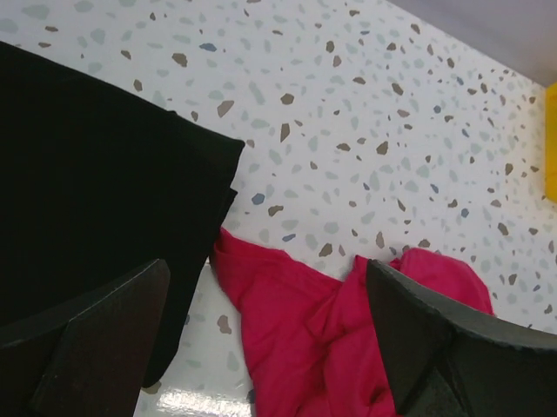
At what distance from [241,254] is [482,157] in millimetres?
396

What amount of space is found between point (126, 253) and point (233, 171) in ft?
0.364

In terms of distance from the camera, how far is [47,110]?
0.269m

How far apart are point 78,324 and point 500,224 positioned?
1.761 ft

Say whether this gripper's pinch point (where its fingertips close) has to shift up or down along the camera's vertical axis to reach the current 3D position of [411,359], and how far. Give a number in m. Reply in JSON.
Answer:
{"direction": "down", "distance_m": 0.019}

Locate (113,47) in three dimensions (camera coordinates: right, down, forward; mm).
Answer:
(-181, -174, 356)

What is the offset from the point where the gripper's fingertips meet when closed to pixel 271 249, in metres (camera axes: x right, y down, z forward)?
(-0.005, 0.015, 0.204)

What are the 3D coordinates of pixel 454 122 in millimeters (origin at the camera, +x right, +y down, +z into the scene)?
(253, -132, 499)

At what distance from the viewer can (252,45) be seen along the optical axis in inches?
16.30

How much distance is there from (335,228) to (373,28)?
0.312 metres

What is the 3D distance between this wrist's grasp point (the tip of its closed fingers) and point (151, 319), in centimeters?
5.0

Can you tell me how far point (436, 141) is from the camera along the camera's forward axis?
0.477 metres

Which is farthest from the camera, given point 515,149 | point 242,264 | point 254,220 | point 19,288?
point 515,149

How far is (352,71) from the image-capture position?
0.456 metres

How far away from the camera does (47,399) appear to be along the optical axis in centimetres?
7.1

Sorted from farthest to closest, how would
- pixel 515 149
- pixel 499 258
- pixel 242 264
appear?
pixel 515 149 > pixel 499 258 > pixel 242 264

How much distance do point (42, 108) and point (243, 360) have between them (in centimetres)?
27.9

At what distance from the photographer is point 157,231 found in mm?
277

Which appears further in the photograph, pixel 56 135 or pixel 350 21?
pixel 350 21

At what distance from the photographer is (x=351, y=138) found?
16.90 inches

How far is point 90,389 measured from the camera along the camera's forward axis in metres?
0.087

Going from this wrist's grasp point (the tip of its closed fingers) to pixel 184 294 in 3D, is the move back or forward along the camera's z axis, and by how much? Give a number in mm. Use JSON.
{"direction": "forward", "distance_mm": 123}

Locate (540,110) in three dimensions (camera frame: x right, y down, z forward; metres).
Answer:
(0.438, -0.172, 0.574)

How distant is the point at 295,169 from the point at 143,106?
0.576 feet

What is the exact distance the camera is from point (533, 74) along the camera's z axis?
592 mm

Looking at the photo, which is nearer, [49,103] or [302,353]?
[49,103]

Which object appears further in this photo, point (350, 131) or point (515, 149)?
point (515, 149)
